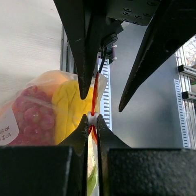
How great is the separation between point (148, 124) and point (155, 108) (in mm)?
75

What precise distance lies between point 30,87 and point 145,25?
158 mm

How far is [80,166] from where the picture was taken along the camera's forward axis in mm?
48

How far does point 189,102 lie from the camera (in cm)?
71.0

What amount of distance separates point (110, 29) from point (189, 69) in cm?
54.8

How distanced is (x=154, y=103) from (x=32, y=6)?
48.9cm

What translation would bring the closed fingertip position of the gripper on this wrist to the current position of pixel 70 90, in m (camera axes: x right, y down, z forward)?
(-0.028, -0.027, 0.043)

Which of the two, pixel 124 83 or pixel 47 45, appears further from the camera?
pixel 124 83

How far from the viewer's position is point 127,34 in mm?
588

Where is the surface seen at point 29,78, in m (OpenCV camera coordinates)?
(-0.159, -0.046, 0.364)

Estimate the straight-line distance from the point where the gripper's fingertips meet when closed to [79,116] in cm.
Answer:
3.6

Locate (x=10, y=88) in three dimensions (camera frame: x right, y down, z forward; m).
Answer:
(-0.189, -0.021, 0.336)

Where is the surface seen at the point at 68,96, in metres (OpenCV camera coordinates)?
(-0.037, -0.001, 0.190)

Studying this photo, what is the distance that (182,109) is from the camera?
67.0cm

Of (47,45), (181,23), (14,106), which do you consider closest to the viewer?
(181,23)

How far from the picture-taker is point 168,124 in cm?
59.8

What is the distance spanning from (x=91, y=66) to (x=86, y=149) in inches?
2.95

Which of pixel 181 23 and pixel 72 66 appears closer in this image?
pixel 181 23

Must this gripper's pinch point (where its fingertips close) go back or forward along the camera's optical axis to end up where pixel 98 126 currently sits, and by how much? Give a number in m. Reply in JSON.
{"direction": "back", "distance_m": 0.035}

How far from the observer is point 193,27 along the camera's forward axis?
0.07 meters

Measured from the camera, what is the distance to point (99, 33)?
12.2cm

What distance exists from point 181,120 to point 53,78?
0.60 meters

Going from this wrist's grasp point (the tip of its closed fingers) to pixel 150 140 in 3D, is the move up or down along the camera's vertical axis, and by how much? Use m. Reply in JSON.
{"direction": "down", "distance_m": 0.123}

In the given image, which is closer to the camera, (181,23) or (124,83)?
(181,23)

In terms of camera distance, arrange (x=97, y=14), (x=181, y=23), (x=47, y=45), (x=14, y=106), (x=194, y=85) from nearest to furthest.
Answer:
(x=181, y=23) < (x=97, y=14) < (x=14, y=106) < (x=47, y=45) < (x=194, y=85)

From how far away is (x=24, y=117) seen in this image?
0.17 meters

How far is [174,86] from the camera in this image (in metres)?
0.68
